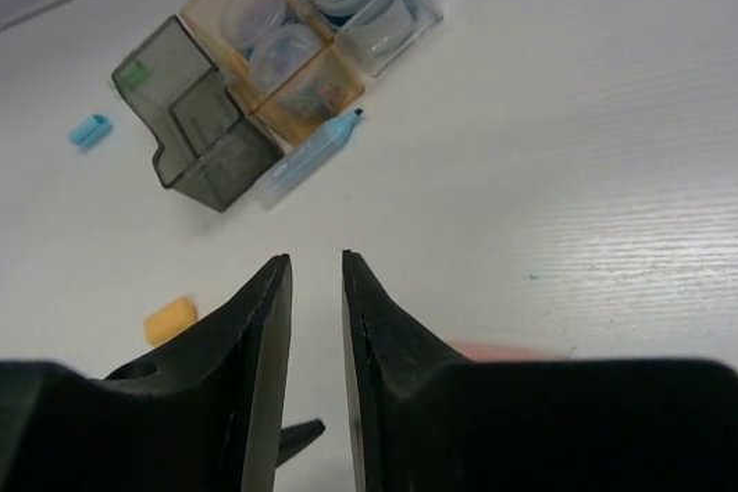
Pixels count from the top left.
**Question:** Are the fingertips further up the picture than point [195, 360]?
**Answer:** Yep.

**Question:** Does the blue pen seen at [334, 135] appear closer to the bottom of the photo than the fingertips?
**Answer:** Nope.

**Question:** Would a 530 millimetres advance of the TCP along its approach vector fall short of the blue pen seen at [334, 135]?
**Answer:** nope

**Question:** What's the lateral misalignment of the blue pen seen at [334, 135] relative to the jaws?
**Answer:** Approximately 6 millimetres to the right.

